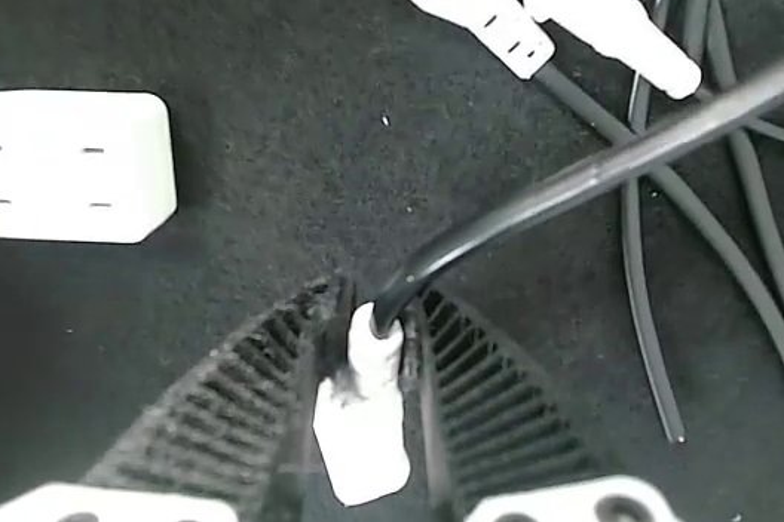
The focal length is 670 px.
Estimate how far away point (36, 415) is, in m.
0.18
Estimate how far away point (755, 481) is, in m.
0.17
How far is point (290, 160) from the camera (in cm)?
15.4
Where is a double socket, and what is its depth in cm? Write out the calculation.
Pixel: (52, 166)
Endpoints: (58, 91), (58, 240)
Apparent size = 240 - 91 = 149 px
True size ≈ 3.3 cm
Depth = focal length × true size / apparent size = 670 × 3.3 / 149 = 14.8 cm
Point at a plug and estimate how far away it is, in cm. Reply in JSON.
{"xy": [360, 429], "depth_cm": 13.0}
